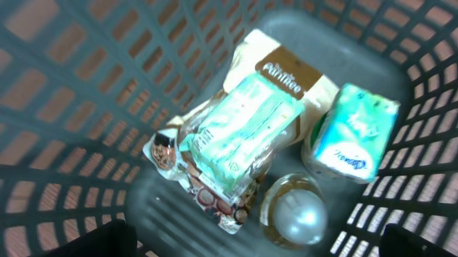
Input: How far apart sideways are the gripper tips and the basket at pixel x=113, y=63, and in what direction (metres)? Answer in a sentence.
Output: With respect to the gripper tips, the lateral displacement of the basket is 0.105 m left.
Input: How far apart sideways are the gripper tips and the pale green packet at pixel x=240, y=128, and in what direction (metres)? Answer in a sentence.
Output: With respect to the gripper tips, the lateral displacement of the pale green packet at pixel x=240, y=128 is 0.015 m left.
Input: What's the image-vertical offset of the basket from the gripper's line in the wrist camera (metres)? Answer in a sentence.
Output: Seen from the wrist camera, the basket sits off the gripper axis vertically, at 0.041 m up.
